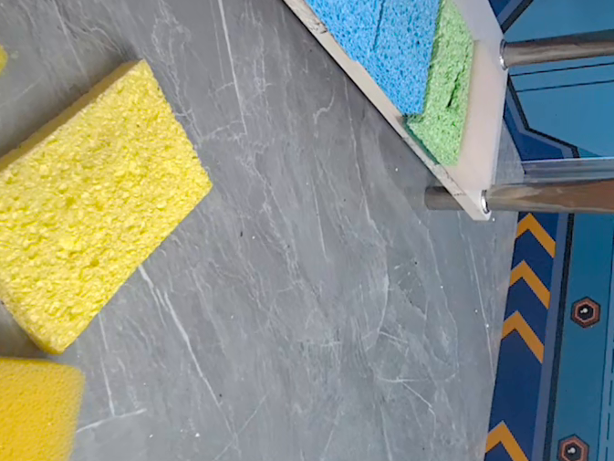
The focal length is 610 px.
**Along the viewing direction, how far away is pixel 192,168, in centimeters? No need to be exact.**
About 35 cm

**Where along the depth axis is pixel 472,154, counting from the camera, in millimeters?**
About 511 mm

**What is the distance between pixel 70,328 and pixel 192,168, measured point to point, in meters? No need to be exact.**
About 0.10 m

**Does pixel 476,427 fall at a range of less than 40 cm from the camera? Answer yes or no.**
No

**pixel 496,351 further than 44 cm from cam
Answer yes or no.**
Yes

